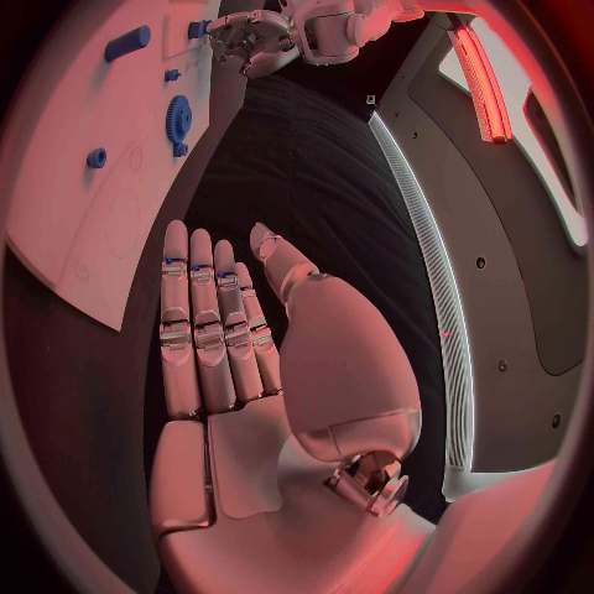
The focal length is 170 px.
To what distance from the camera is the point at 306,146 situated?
1.02 metres

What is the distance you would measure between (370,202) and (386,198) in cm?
41.1

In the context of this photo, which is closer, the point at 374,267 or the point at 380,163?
the point at 374,267

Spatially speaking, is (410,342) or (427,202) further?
(427,202)

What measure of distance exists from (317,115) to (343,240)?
52.45 inches

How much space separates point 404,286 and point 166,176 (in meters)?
1.43

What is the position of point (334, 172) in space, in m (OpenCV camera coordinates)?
(0.316, -0.743, 1.090)

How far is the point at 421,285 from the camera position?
1303 mm

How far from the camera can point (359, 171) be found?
1307mm

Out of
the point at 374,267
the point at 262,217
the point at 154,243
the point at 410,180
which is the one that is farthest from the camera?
the point at 410,180

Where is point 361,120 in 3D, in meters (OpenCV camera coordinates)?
(1.200, -2.437, 2.102)

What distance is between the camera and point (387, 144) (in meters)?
1.86

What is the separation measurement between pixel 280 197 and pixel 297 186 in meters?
0.18

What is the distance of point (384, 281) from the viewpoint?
1013mm

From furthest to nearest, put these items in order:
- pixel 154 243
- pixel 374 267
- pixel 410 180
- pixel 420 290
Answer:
1. pixel 410 180
2. pixel 420 290
3. pixel 374 267
4. pixel 154 243

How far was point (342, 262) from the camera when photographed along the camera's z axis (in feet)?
2.83

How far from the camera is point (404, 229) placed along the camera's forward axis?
1.43 metres

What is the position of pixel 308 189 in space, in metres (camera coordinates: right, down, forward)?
(0.094, -0.497, 0.889)

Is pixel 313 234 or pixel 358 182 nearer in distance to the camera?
pixel 313 234

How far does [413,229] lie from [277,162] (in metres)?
1.72

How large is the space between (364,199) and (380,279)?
0.56 meters

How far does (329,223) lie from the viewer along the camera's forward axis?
897mm

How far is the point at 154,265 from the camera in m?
0.23
